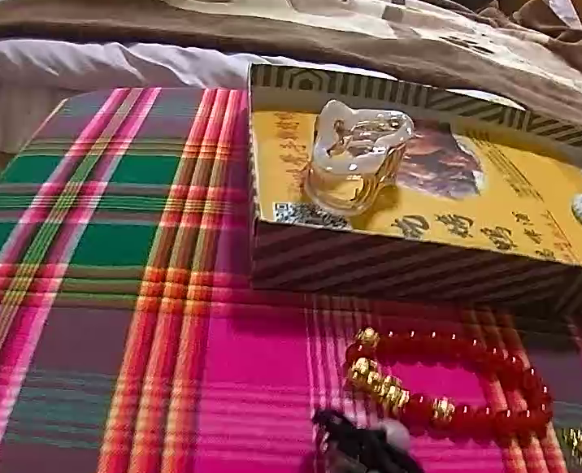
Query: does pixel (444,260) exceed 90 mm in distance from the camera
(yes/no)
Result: yes
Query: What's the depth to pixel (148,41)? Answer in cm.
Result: about 68 cm
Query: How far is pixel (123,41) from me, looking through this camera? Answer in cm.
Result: about 66 cm
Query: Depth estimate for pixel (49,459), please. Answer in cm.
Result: about 13 cm
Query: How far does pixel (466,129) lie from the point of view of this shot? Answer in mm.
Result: about 412 mm
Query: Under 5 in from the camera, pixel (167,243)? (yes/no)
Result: no
